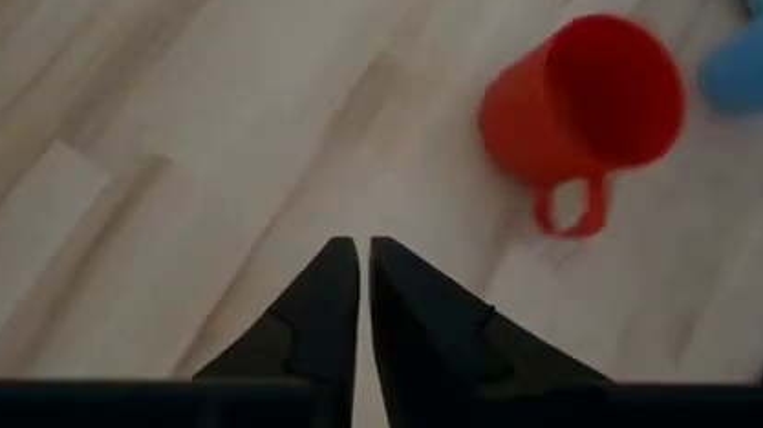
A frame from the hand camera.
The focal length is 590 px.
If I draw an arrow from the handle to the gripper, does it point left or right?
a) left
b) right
a
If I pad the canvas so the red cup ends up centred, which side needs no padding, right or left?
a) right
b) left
b
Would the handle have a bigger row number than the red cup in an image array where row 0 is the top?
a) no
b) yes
b
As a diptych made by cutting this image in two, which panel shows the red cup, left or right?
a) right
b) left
a
